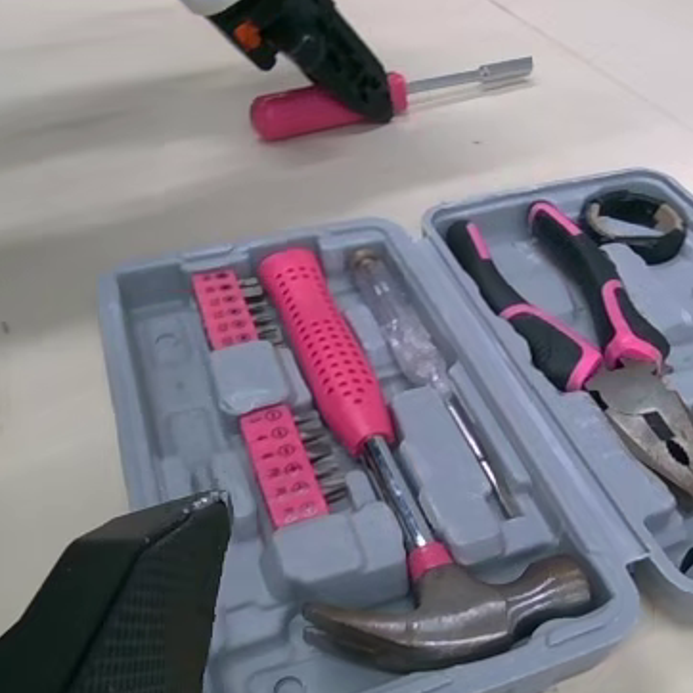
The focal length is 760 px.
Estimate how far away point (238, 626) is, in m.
0.198
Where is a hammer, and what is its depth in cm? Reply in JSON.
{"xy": [468, 619], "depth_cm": 19.5}
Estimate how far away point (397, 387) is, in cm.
25.8
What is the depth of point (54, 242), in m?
0.329
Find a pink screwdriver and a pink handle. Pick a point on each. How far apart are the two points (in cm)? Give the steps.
Pink screwdriver: at (301, 111), depth ≈ 37.9 cm
Pink handle: at (339, 376), depth ≈ 24.9 cm
Gap in the image plane ≈ 14.9 cm
Depth gap = 37.9 - 24.9 = 13.0 cm
Total distance = sqrt(gap in the image plane^2 + depth gap^2) = sqrt(14.9^2 + 13.0^2) = 19.8 cm
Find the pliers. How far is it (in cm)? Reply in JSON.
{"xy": [621, 372], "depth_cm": 25.7}
